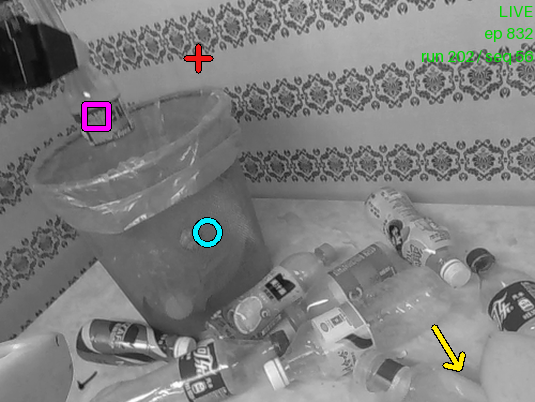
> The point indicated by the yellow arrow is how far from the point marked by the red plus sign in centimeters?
61.8 cm
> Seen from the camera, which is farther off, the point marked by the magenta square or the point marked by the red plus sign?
the point marked by the red plus sign
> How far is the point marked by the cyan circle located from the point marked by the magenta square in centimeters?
18.5 cm
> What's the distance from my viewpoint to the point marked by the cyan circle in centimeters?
51.1 cm
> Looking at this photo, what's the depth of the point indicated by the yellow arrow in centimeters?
44.8 cm
